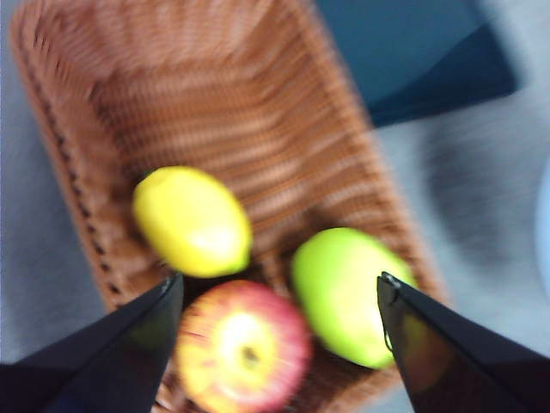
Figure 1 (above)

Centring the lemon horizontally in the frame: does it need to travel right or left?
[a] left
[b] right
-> b
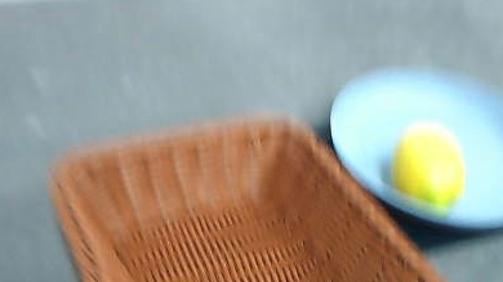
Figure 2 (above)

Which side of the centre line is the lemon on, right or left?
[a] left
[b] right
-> b
